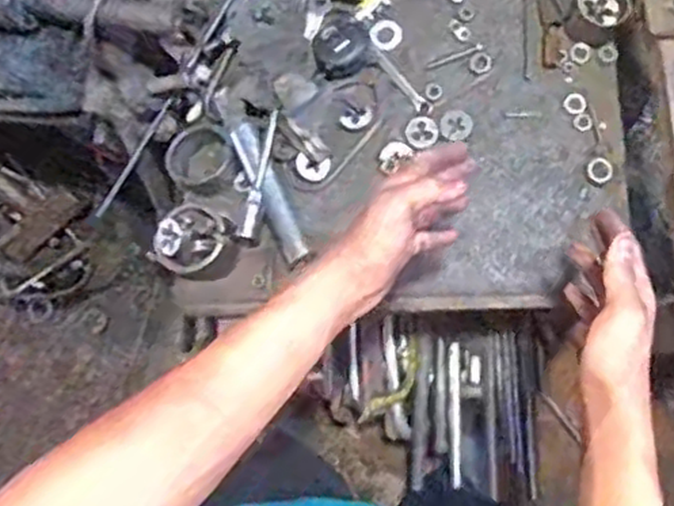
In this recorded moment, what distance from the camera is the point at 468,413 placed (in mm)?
1122

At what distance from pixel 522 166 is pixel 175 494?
49.7cm

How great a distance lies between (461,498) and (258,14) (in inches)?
26.69

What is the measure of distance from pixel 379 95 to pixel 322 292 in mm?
406

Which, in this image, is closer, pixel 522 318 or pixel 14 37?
pixel 14 37

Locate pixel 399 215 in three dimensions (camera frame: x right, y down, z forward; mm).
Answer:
(44, -26, 514)

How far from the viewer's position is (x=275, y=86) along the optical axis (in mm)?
819

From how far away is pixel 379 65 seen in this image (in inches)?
32.60

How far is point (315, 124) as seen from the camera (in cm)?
82.6

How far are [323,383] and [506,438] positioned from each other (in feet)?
0.921

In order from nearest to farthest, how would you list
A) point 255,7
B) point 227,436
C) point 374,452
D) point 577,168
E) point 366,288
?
point 227,436 < point 366,288 < point 577,168 < point 255,7 < point 374,452

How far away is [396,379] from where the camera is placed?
112.9 cm

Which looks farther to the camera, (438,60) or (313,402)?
(313,402)

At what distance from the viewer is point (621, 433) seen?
1.492 ft

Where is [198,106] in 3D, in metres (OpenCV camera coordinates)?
(-0.154, -0.173, 0.915)

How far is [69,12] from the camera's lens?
0.813 m

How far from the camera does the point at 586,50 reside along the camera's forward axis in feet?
2.591

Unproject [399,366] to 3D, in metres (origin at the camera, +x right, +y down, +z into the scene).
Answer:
(0.098, 0.166, 1.134)

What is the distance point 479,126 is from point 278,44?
23.7cm

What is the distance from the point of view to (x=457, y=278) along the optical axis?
0.799m

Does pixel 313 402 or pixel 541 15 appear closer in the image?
pixel 541 15

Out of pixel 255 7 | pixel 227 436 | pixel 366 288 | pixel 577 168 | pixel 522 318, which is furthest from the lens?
pixel 522 318

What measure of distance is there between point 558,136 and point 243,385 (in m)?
0.473
